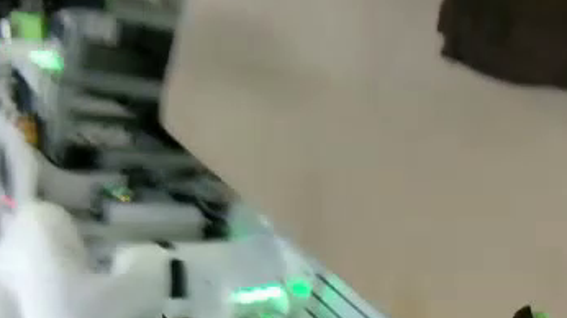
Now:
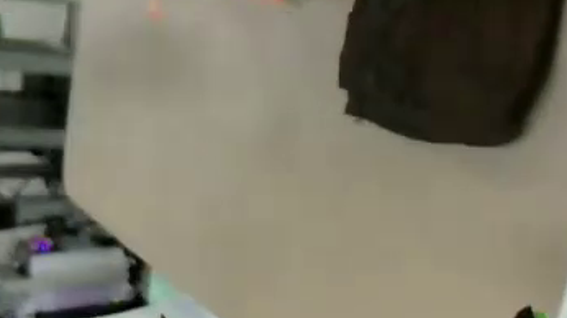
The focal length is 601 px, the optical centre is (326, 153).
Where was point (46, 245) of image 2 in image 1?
[125, 193]
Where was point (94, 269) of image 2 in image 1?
[168, 222]
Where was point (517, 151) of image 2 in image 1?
out of view
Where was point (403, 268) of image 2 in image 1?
[479, 199]
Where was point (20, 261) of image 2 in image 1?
[97, 207]
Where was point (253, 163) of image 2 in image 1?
[350, 98]
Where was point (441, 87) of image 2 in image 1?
[530, 36]
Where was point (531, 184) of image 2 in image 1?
out of view
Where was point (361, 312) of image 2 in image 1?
[434, 239]
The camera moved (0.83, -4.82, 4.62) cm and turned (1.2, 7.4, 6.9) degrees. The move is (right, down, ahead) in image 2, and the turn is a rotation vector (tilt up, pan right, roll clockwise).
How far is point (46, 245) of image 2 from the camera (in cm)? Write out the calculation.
Match in image 1: (125, 193)
Lens distortion: too large to triangulate
Estimated depth ≈ 218.2 cm
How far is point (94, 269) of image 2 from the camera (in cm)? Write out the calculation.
Match in image 1: (168, 222)
Lens distortion: too large to triangulate
Estimated depth ≈ 219.9 cm
